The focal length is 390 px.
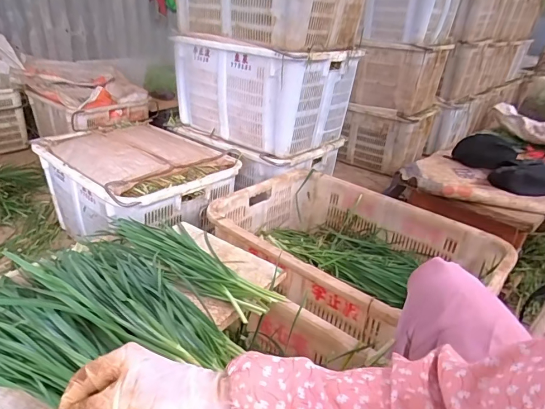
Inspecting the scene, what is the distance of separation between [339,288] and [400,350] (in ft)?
0.700

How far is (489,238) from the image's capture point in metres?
1.070

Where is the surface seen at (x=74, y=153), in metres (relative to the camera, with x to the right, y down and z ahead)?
(-0.698, -0.180, 1.329)

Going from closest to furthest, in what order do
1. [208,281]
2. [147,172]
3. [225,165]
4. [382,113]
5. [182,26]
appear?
[208,281] < [147,172] < [225,165] < [182,26] < [382,113]

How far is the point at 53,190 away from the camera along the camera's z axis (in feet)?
4.788

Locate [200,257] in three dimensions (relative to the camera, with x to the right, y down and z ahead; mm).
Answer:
(-141, 104, 752)

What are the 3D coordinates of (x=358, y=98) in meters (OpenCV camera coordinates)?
(0.553, -0.683, 2.538)

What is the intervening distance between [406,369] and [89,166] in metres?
1.154

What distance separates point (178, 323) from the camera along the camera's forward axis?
0.554 metres

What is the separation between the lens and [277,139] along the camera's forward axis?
1.438 m

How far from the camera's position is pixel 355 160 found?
273.1cm

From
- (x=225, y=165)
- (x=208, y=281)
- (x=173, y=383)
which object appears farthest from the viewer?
(x=225, y=165)

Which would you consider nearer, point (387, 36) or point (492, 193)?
point (492, 193)

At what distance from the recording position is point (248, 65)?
1.390 meters

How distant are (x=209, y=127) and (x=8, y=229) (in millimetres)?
996

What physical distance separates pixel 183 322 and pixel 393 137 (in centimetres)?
219.0

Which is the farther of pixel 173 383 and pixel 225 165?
pixel 225 165

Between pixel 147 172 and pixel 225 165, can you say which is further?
pixel 225 165

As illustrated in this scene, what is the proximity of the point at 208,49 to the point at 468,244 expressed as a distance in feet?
3.744

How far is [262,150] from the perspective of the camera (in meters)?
1.494

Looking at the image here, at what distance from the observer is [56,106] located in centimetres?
212.6

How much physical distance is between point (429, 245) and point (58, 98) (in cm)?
211.0

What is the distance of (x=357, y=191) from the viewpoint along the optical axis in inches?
52.03
